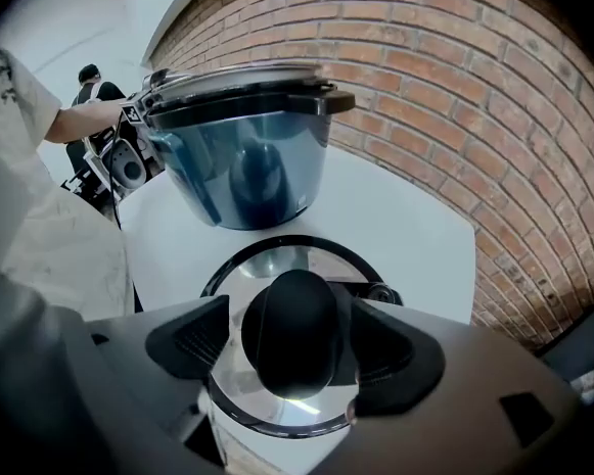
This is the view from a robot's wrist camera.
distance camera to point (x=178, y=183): 14.9 cm.
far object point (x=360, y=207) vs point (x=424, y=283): Point (x=360, y=207).
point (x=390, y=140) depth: 32.5 cm.
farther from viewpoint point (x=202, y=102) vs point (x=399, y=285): Point (x=399, y=285).
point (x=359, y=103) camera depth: 30.5 cm.
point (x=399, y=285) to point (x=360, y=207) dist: 15.7 cm.
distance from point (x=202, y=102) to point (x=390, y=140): 42.4 cm.
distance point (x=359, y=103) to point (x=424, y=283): 43.1 cm.
